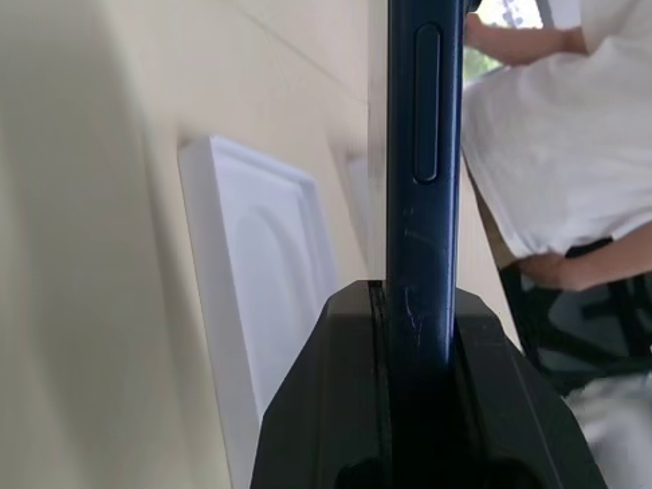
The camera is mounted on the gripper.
Which is closer: pixel <246, 359>, pixel <19, 158>? Reply in plain English.
Answer: The nearer one is pixel <19, 158>.
Which is closer: pixel <227, 370>, pixel <640, 241>? Reply in plain English.
Answer: The nearer one is pixel <227, 370>.
Which is closer: pixel <121, 478>, pixel <230, 361>? Reply in plain English.
Answer: The nearer one is pixel <121, 478>.
Give me the direct distance from pixel <19, 158> to pixel <121, 478>. Reply in plain English.
Answer: Straight line: 101 millimeters.
Tell me the distance from the camera to pixel <380, 326>. Reply in plain English.
Answer: I'd estimate 77 millimeters.
